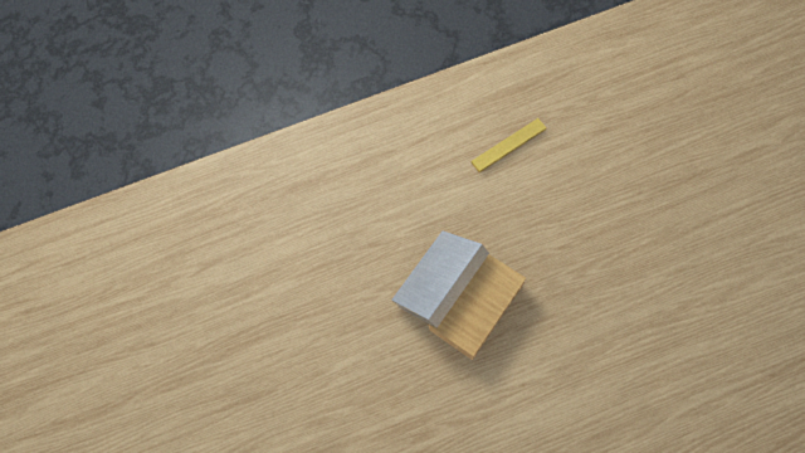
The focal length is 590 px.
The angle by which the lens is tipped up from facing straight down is 21°.
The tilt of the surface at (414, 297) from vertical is 53°.
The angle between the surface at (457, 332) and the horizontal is 1°.
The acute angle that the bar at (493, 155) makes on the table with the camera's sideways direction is 33°.
